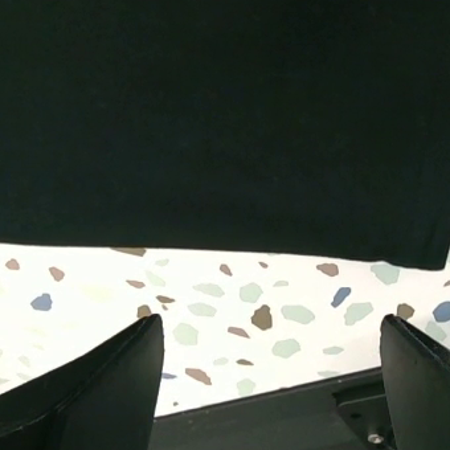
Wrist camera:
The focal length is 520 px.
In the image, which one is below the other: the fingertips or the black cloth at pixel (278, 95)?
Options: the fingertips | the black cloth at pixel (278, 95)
the fingertips
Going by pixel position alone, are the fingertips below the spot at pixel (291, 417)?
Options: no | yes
no
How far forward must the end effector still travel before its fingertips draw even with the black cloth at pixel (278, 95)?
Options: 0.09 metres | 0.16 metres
0.09 metres
